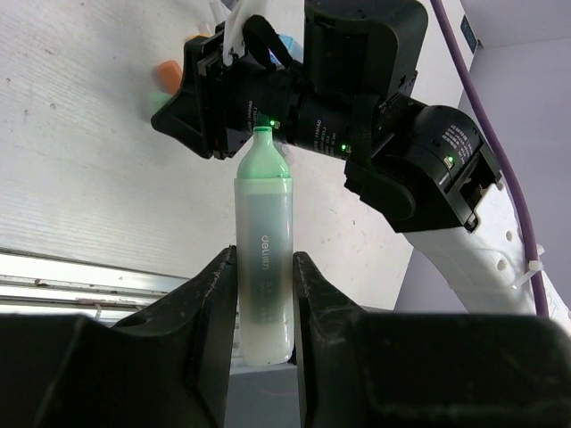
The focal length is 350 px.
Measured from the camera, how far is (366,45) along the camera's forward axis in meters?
0.197

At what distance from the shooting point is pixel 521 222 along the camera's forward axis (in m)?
0.258

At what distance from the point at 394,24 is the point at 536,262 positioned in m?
0.195

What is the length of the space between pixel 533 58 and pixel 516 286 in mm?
823

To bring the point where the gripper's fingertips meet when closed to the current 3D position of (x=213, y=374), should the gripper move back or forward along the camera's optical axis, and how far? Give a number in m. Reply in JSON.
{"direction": "back", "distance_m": 0.060}

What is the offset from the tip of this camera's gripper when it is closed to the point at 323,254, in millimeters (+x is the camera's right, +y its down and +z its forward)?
(83, 48, 464)

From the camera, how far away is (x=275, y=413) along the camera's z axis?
0.613 m

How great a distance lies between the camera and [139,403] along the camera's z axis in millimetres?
52

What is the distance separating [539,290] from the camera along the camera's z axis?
0.250m

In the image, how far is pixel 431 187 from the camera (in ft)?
0.709

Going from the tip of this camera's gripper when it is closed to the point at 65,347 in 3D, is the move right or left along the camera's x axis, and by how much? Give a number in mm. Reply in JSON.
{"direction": "left", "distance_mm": 16}

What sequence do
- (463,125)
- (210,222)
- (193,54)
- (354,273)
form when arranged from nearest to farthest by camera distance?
(463,125) < (193,54) < (210,222) < (354,273)

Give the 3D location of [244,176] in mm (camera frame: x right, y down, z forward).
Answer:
(-13, -15, 132)

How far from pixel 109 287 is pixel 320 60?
0.322 metres

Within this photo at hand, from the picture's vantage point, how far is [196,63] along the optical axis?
0.837 ft

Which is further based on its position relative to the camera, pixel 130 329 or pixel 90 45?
pixel 90 45

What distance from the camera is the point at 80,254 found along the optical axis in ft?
1.142

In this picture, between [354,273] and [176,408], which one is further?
[354,273]

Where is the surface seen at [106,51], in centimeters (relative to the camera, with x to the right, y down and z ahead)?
(-16.2, -15.7, 32.7)

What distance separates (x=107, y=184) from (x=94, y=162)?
2.4cm

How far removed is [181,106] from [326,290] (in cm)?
25.7

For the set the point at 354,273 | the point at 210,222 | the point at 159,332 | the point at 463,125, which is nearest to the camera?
the point at 159,332

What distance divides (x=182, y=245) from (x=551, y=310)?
36.2cm

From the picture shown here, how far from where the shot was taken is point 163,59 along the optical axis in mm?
364

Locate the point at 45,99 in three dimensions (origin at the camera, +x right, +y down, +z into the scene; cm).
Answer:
(-20.4, -10.3, 30.3)

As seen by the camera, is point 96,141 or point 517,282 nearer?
point 517,282

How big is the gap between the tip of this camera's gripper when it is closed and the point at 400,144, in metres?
0.132
